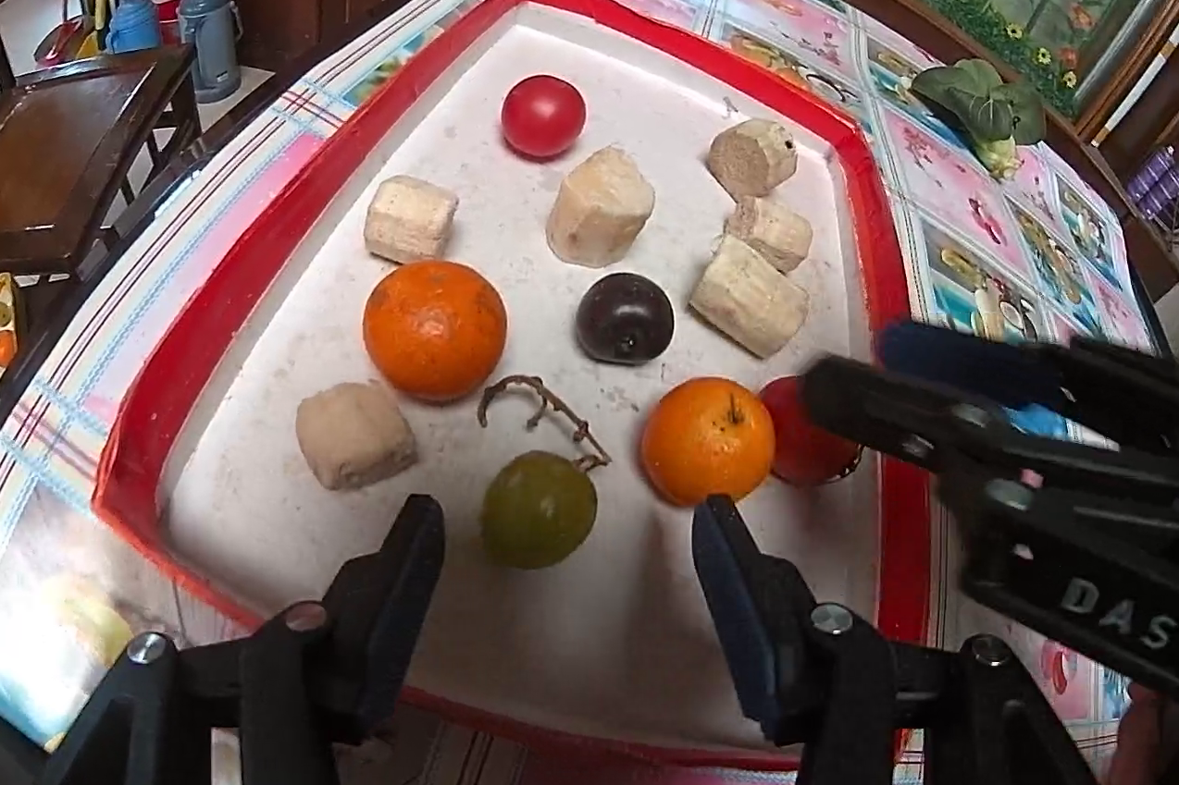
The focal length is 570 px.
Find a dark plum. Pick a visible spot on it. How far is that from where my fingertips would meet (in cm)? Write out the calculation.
Where the fingertips would meet: at (564, 507), depth ≈ 13.1 cm
Dark plum: at (626, 317), depth ≈ 15.1 cm
Forward = object depth - fingertip depth = 15.1 - 13.1 = 2.0 cm
Right of the fingertips ≈ 1.6 cm
Down from the fingertips ≈ -4.6 cm
Distance = sqrt(forward^2 + right^2 + down^2) = sqrt(2.0^2 + 1.6^2 + (-4.6)^2) = 5.3 cm
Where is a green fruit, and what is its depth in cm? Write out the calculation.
Position in the image: (539, 509)
Edges: (538, 450), (538, 569)
Size in pixels = 569 - 450 = 119 px
Real size ≈ 2.6 cm
Distance = focal length * real size / size in pixels = 570 * 2.6 / 119 = 12.5 cm
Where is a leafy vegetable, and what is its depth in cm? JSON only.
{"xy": [982, 103], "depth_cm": 36.0}
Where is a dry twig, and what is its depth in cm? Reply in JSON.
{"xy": [538, 403], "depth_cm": 15.4}
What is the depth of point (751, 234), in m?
0.19
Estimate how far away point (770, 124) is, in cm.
20.8
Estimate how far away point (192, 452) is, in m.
0.12
